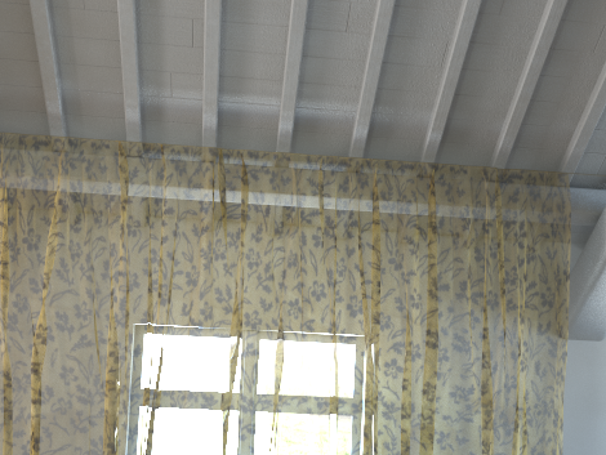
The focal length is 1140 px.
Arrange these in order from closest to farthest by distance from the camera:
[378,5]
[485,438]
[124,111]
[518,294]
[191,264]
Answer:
[378,5]
[124,111]
[518,294]
[191,264]
[485,438]

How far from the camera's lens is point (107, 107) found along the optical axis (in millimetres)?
6525

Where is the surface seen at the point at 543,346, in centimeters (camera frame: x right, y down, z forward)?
(264, 130, 1236)

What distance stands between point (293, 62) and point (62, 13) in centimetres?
119

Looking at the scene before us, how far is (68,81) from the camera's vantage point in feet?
20.9

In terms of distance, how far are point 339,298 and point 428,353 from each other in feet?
14.2

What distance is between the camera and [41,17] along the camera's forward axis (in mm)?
5889

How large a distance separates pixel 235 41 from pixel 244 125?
66cm

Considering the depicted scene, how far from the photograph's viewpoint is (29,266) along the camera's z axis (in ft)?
42.2

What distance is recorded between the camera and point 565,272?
1252 centimetres

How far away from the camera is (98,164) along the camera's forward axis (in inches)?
503

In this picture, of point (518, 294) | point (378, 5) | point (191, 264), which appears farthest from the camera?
point (191, 264)

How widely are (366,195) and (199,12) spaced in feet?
21.4

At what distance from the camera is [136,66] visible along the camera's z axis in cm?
616

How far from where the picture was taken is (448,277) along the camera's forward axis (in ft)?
40.9

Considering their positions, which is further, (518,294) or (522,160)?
(518,294)

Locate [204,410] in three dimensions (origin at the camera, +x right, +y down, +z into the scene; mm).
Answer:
(-1047, 1947, 12128)

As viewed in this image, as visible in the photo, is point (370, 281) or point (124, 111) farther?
point (370, 281)

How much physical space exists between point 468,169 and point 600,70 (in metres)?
6.33

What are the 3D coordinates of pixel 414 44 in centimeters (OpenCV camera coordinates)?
(59, -96, 607)

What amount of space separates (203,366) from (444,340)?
2.61 metres

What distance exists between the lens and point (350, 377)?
479 inches

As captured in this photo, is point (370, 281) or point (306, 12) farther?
point (370, 281)
